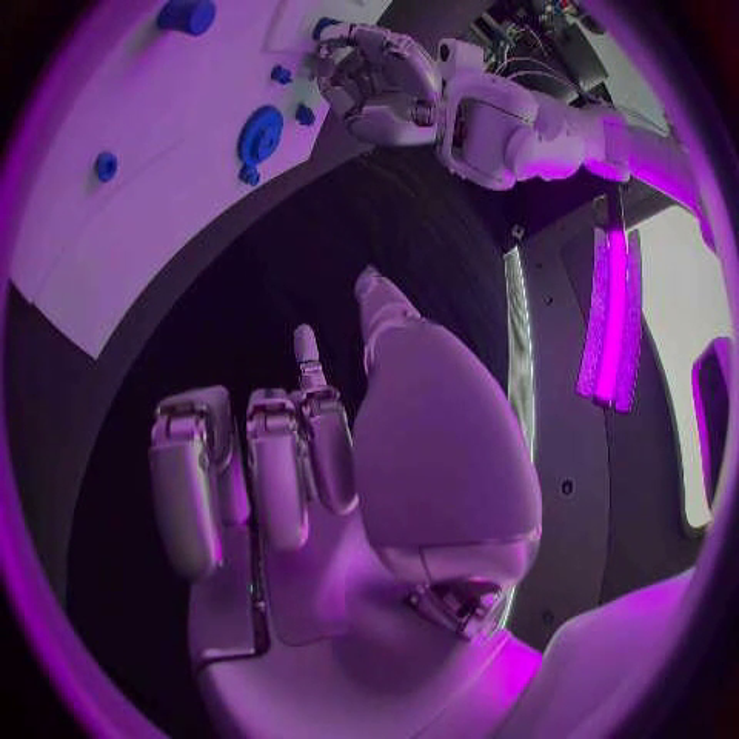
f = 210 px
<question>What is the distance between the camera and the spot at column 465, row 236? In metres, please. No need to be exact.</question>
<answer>1.47</answer>
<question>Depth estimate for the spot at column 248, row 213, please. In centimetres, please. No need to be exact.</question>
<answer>29</answer>
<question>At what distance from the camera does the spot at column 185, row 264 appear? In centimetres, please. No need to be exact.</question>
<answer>21</answer>
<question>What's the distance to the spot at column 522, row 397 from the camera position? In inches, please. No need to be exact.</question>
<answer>49</answer>
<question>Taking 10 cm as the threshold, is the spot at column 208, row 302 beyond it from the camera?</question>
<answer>yes</answer>
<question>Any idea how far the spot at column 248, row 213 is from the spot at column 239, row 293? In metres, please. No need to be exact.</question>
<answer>0.11</answer>
